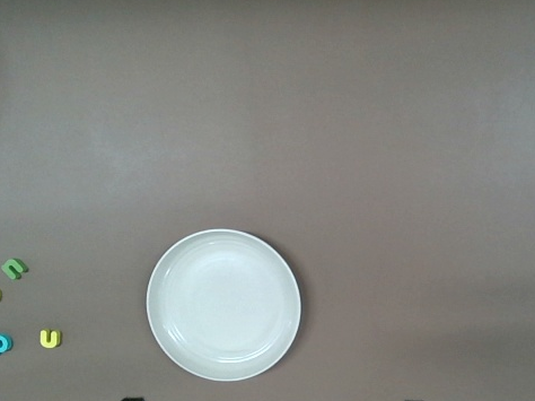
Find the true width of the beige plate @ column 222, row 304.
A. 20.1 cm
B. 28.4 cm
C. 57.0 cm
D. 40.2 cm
A
